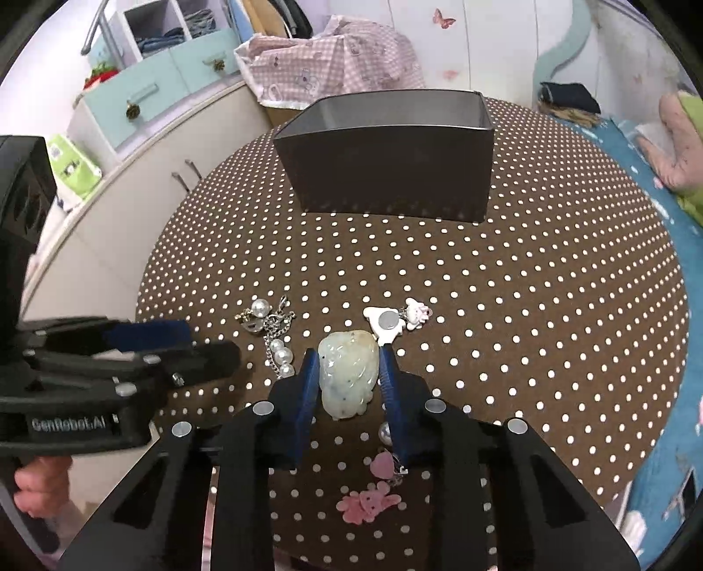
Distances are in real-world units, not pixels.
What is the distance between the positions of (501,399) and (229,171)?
14.70 inches

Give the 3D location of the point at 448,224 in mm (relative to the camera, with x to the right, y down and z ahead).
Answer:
(68, -45, 169)

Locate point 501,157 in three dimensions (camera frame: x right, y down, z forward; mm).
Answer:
(147, -127, 203)

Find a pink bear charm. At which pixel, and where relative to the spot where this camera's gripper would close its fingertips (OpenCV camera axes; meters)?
(367,505), offset (0.007, 0.049, -0.045)

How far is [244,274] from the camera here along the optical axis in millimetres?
188

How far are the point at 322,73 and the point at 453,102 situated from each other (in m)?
0.81

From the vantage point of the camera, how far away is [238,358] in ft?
0.41

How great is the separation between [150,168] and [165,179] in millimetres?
68

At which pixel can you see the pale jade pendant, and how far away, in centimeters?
(347, 374), 11.8 centimeters

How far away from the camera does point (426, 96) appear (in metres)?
0.17

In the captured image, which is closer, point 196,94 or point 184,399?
point 184,399

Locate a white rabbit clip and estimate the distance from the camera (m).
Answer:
(389,323), 0.132 m

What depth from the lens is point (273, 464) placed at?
6.4 centimetres

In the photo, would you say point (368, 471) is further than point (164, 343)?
No

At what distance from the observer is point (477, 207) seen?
0.15 metres

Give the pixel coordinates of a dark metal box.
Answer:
[391,163]

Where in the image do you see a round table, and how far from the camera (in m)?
[549, 272], 0.129 m

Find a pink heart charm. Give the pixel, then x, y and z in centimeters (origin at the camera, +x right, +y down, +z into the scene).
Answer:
[381, 464], at (1.4, 6.9, 9.4)

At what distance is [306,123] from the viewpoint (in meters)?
0.19

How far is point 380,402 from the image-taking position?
116 millimetres

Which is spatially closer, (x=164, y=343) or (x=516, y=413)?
(x=516, y=413)

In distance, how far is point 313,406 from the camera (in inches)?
3.59

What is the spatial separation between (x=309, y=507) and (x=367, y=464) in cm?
3.4
